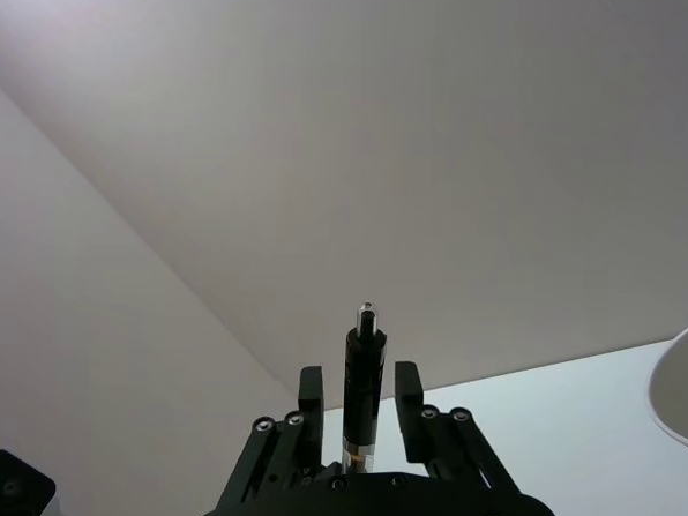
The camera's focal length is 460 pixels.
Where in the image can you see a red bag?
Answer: no red bag visible
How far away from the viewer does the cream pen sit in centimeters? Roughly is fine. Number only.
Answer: cream pen not found
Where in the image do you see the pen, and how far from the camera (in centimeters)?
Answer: (364, 368), 15 cm
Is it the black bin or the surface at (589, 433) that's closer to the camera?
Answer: not in the image
